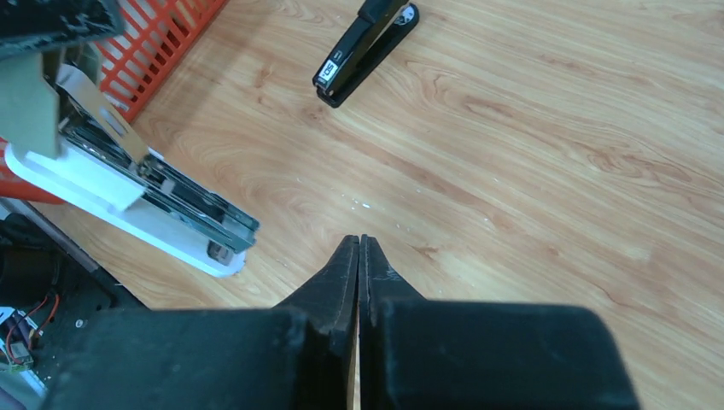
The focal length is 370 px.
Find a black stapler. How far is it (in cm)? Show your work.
Pixel: (367, 47)
Endpoints: (345, 31), (379, 63)
Apparent size = √((379 - 345)² + (63 - 31)²) = 47 px
True size ≈ 5.3 cm
Depth = focal length × true size / apparent size = 370 × 5.3 / 47 = 41.7 cm
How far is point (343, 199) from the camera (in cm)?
37.6
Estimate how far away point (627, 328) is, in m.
0.297
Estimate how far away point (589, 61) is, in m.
0.367
